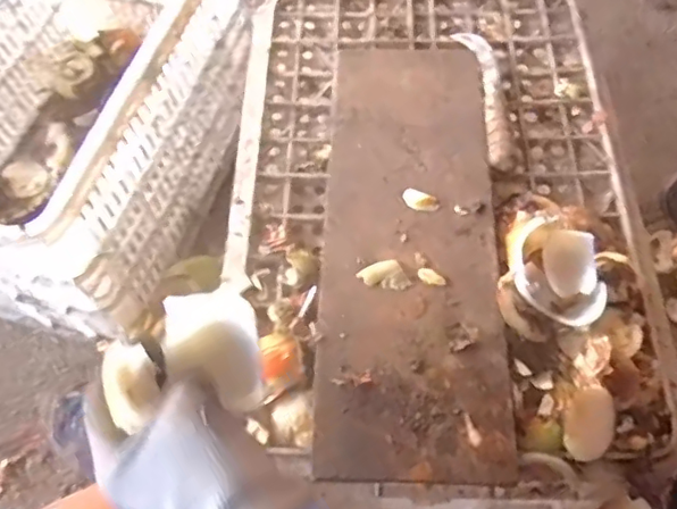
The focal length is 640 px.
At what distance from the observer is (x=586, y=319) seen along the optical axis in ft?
1.506

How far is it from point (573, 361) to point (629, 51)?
0.759 meters

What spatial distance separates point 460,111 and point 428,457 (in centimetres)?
30.8

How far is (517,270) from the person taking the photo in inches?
18.56

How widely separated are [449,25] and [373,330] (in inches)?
13.86

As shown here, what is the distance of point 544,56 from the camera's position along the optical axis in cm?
62.5

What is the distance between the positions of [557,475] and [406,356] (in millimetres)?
126

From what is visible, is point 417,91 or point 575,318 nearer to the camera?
point 575,318

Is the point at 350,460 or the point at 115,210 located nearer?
the point at 350,460

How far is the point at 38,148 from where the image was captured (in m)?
0.896

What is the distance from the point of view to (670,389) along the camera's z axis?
44.6 centimetres

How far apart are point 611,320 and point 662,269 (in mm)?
393

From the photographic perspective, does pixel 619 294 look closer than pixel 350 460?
No

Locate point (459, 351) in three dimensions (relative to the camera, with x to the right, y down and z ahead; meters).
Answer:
(0.085, 0.069, 0.450)

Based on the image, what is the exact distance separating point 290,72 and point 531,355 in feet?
1.156

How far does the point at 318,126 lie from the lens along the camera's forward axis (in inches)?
22.91

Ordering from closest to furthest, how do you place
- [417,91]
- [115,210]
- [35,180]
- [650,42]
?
1. [417,91]
2. [115,210]
3. [35,180]
4. [650,42]

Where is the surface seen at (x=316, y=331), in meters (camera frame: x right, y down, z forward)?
(-0.016, 0.057, 0.471)

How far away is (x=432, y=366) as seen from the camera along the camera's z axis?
1.457 feet

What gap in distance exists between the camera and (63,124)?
90.5 cm

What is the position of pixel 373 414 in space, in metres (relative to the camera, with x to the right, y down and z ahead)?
(0.024, 0.109, 0.435)

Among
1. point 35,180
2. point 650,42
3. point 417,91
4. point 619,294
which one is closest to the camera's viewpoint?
point 619,294

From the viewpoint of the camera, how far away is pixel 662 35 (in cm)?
100.6
